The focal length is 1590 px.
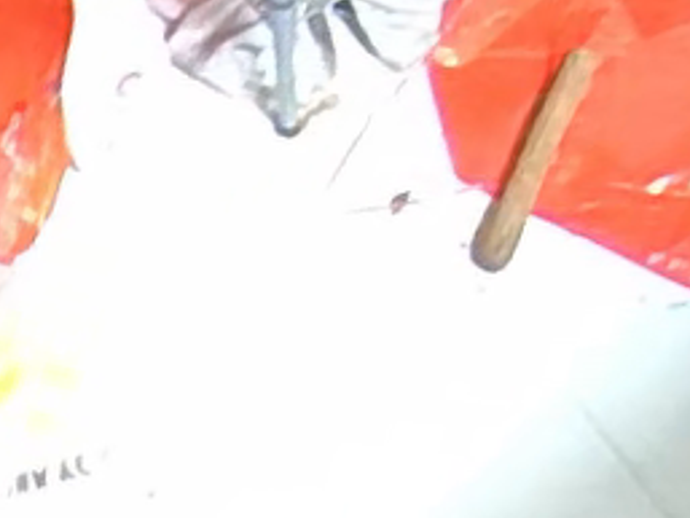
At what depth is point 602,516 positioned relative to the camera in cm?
128.9

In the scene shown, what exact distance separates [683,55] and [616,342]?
33.4 centimetres

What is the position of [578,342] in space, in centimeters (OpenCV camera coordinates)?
(20.1, 7.2, 138.0)

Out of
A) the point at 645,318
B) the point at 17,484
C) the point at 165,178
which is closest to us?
the point at 17,484

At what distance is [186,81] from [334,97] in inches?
5.83

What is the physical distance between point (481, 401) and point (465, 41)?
40.3 centimetres

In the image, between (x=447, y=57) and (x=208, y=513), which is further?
(x=447, y=57)

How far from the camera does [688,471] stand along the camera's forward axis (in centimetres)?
130.1

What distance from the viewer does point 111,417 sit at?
4.442ft

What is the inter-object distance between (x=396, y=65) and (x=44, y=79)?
390mm

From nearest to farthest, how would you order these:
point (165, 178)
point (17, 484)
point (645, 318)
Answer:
point (17, 484) → point (645, 318) → point (165, 178)

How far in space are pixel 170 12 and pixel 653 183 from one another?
1.690 ft

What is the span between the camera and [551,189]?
1.441 meters

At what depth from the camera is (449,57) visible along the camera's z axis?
61.80 inches

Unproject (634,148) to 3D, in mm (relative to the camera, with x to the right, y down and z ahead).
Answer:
(279, -106, 1536)

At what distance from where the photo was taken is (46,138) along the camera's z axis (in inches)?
52.22

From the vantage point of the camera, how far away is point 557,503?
1.300 meters

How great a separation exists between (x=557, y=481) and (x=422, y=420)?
12.9cm

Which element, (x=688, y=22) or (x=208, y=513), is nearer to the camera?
(x=208, y=513)

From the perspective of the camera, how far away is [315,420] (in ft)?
4.483

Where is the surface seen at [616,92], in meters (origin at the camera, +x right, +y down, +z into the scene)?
(0.261, -0.160, 1.533)

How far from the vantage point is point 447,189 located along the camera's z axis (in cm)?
145.4

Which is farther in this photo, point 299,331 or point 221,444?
point 299,331
